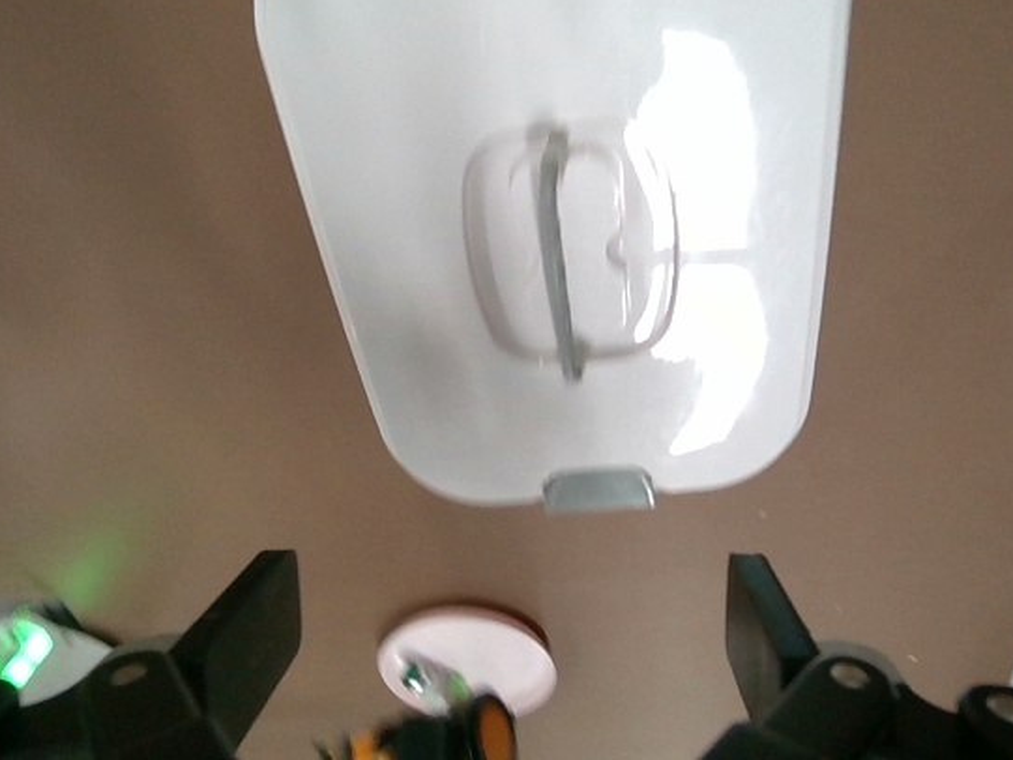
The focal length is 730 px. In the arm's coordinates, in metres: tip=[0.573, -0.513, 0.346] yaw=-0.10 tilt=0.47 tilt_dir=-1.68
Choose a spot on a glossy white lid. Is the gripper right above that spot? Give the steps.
Glossy white lid: pixel (671, 30)
Where the gripper would land: (534, 224)
Error right in the image ≈ 0.057 m
Error up in the image ≈ 0.084 m
Image right, in the arm's axes = (cos(yaw), sin(yaw)) = (cos(-0.10), sin(-0.10)) = (0.995, -0.100)
Image up, in the arm's axes = (-sin(yaw), cos(yaw)) = (0.100, 0.995)
Move = error right * image right + error up * image up = 0.057 * (0.995, -0.100) + 0.084 * (0.100, 0.995) = (0.065, 0.078) m
New position = tip + move = (0.573, -0.513) + (0.065, 0.078) = (0.638, -0.435) m
Distance to move = sqrt(0.065^2 + 0.078^2) = 0.102 m
Lined up (within 0.02 m)? 0.102 >= 0.02, so no
